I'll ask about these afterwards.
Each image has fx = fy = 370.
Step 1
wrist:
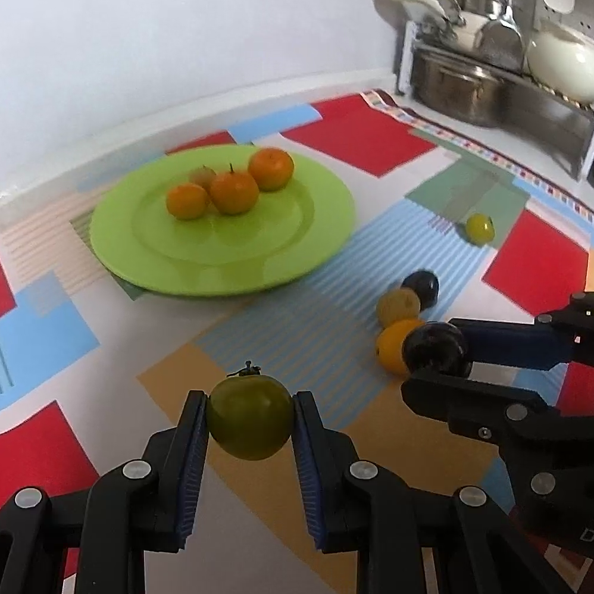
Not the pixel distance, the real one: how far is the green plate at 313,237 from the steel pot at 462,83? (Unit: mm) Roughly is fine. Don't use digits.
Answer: five hundred fourteen millimetres
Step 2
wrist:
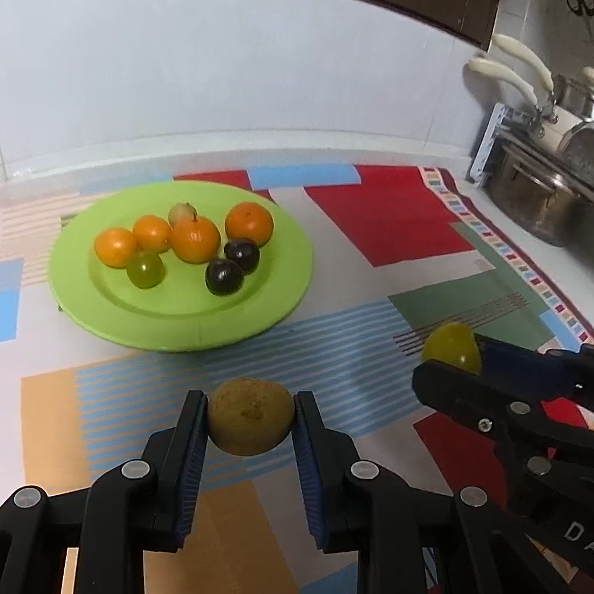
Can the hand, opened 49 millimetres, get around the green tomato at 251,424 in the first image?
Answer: yep
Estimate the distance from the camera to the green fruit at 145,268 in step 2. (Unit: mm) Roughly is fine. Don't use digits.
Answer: two hundred sixty-two millimetres
